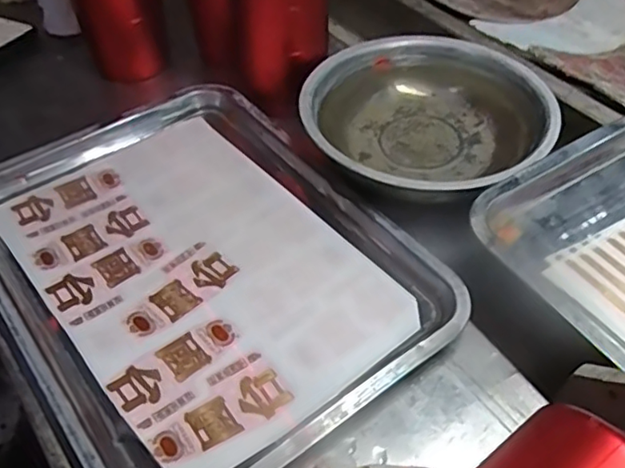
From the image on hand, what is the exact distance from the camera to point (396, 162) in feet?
1.64

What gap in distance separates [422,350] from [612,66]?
0.38 meters

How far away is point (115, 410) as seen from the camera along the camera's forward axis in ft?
1.20

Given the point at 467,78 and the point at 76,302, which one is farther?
the point at 467,78

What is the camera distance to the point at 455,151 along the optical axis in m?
0.51

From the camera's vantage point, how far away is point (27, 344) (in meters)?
0.39

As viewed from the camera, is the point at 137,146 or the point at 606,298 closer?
the point at 606,298

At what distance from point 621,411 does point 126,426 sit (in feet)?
0.90

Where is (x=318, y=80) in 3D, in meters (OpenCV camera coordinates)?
(0.006, -0.134, 0.529)

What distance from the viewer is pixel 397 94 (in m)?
0.55

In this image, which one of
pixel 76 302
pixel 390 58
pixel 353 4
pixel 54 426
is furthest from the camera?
pixel 353 4

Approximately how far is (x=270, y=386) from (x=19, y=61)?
1.627ft

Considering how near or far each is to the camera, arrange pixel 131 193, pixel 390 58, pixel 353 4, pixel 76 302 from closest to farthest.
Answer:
pixel 76 302, pixel 131 193, pixel 390 58, pixel 353 4

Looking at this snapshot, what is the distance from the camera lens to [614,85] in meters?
0.55

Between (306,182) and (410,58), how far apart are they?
169 mm

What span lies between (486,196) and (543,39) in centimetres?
28.6

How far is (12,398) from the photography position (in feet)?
2.62

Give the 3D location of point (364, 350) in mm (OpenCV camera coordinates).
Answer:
(35, 77, 391)

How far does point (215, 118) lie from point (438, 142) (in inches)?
8.19

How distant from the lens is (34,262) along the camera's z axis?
17.63 inches

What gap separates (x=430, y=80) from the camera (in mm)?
561

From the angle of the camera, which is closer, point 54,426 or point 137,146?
point 54,426

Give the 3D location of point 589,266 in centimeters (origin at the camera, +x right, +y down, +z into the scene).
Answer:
(17.9, 2.1, 37.8)
